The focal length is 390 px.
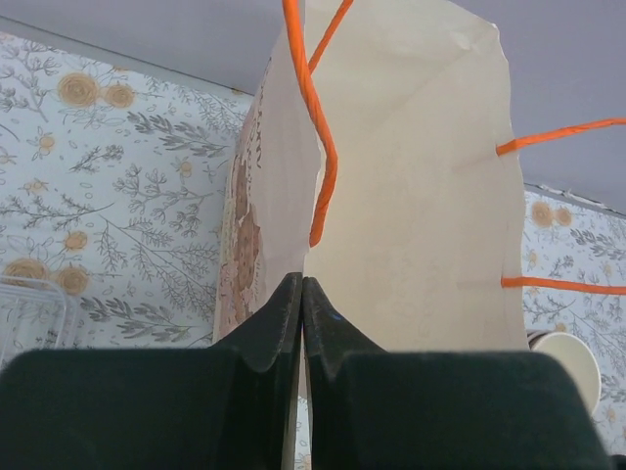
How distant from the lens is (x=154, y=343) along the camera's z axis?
38.8 cm

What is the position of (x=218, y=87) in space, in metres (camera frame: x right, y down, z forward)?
(-0.104, -0.180, 0.456)

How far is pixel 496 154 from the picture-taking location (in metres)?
0.249

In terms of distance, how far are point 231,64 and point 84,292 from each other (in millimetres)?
285

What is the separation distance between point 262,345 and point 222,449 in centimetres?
5.1

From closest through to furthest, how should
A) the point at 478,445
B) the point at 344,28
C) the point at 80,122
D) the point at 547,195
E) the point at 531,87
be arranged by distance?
the point at 478,445 < the point at 344,28 < the point at 531,87 < the point at 80,122 < the point at 547,195

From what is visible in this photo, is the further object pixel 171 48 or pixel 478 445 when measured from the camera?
pixel 171 48

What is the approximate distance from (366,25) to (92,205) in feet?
1.047

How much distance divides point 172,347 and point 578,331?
53.9 centimetres

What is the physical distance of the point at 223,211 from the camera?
427mm

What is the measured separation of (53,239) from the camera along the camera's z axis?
1.245 ft

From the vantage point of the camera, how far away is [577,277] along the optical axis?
54.7 cm

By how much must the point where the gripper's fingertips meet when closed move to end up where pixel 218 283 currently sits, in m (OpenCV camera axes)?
(-0.092, 0.030, 0.264)

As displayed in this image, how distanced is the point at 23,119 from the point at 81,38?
11.0 cm

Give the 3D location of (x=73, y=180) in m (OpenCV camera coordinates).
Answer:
(-0.239, -0.060, 0.393)

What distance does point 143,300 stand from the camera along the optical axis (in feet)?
1.287

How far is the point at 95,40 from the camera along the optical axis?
0.417 metres

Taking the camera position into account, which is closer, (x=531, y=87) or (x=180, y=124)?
(x=531, y=87)

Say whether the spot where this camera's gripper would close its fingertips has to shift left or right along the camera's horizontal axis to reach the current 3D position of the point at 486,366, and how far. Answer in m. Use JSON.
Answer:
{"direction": "right", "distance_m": 0.017}

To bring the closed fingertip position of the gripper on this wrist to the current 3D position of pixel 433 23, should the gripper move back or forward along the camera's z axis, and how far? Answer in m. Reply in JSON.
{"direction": "forward", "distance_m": 0.082}

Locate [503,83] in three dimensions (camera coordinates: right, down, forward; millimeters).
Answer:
(123, -96, 236)

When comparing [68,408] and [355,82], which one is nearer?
[68,408]

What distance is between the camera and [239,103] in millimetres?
454

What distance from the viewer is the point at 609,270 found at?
0.566 m

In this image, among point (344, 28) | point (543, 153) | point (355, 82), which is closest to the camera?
point (344, 28)

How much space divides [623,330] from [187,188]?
63.9 cm

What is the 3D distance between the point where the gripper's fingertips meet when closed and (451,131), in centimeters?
18.4
